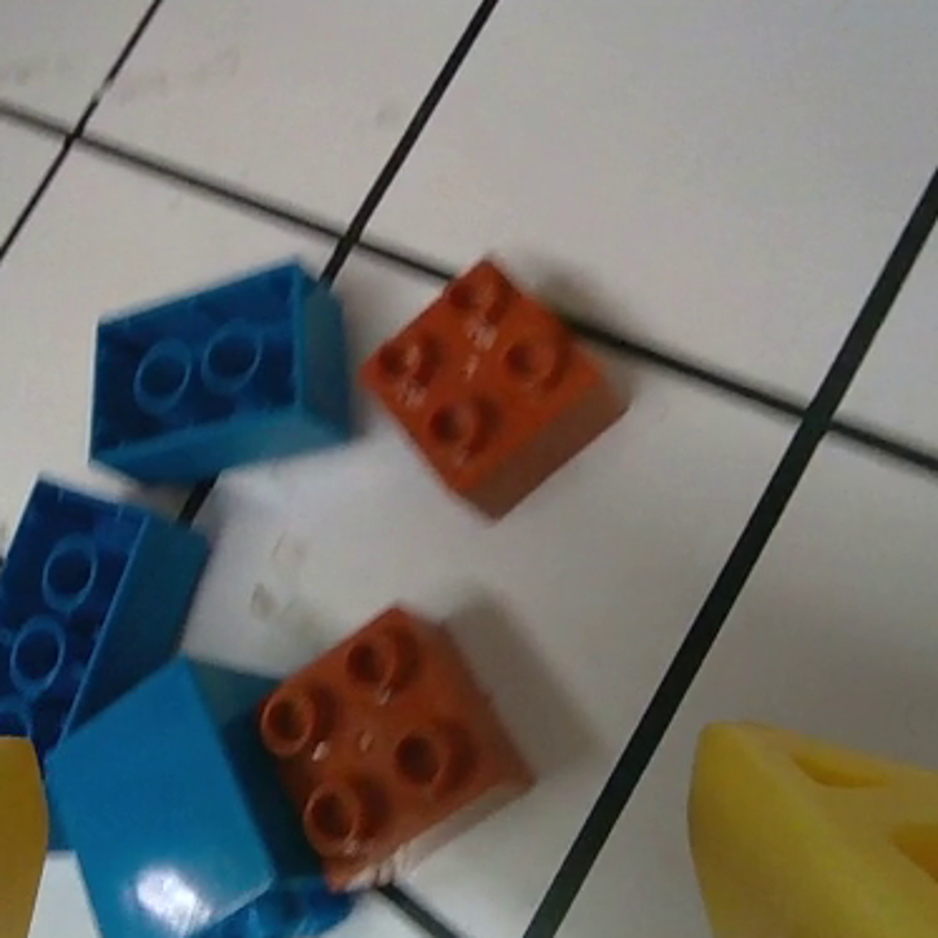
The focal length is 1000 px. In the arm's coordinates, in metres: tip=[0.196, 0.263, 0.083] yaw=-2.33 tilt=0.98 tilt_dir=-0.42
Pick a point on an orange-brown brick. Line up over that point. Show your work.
Orange-brown brick: pixel (393, 748)
Where the gripper would land: (572, 817)
Error right in the image ≈ -0.020 m
Error up in the image ≈ 0.010 m
Image right, in the arm's axes = (cos(yaw), sin(yaw)) = (cos(-2.33), sin(-2.33)) = (-0.688, -0.725)
Image up, in the arm's axes = (-sin(yaw), cos(yaw)) = (0.725, -0.688)
Move = error right × image right + error up × image up = -0.020 × (-0.688, -0.725) + 0.010 × (0.725, -0.688) = (0.021, 0.008) m
Goal = tip + move = (0.196, 0.263) + (0.021, 0.008) = (0.217, 0.271) m
Distance to move = √(0.021² + 0.008²) = 0.022 m
Lined up before moving (within 0.02 m)? 0.022 ≥ 0.02, so no
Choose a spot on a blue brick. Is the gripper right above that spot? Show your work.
Blue brick: pixel (225, 375)
Where the gripper would land: (572, 817)
Error right in the image ≈ -0.052 m
Error up in the image ≈ 0.080 m
Image right, in the arm's axes = (cos(yaw), sin(yaw)) = (cos(-2.33), sin(-2.33)) = (-0.688, -0.725)
Image up, in the arm's axes = (-sin(yaw), cos(yaw)) = (0.725, -0.688)
Move = error right × image right + error up × image up = -0.052 × (-0.688, -0.725) + 0.080 × (0.725, -0.688) = (0.094, -0.017) m
Goal = tip + move = (0.196, 0.263) + (0.094, -0.017) = (0.290, 0.246) m
Distance to move = √(0.094² + (-0.017)²) = 0.096 m
Lined up (within 0.02 m)? 0.096 ≥ 0.02, so no
